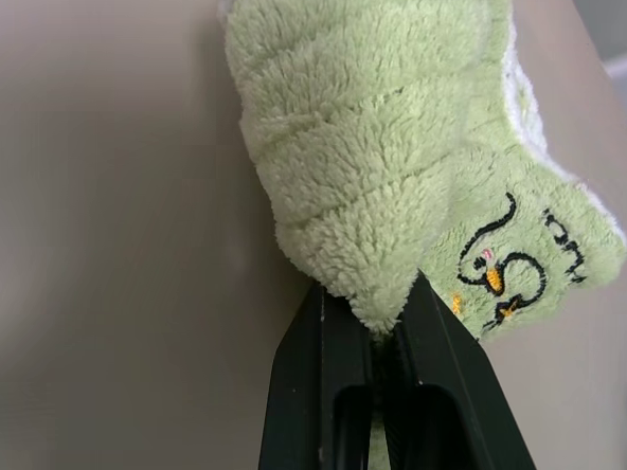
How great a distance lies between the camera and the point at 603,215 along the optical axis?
0.437ft

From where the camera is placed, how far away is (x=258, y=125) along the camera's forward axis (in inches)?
2.88

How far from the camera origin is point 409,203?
65mm

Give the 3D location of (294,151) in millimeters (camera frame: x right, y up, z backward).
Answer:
(-3, 14, -69)

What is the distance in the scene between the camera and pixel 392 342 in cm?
6.6

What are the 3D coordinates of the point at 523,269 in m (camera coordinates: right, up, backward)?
(0.062, -0.010, -0.122)

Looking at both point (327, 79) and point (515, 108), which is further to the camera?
point (515, 108)

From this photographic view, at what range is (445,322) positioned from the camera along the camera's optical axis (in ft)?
0.219

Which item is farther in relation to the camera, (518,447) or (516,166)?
(516,166)

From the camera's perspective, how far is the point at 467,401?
0.059 meters

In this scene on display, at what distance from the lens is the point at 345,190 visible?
6.5cm

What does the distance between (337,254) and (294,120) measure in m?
0.023

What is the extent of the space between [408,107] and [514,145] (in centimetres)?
7.7

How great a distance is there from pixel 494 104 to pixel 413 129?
0.255 feet

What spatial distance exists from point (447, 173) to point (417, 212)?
0.010 meters

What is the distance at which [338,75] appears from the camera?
2.56 inches
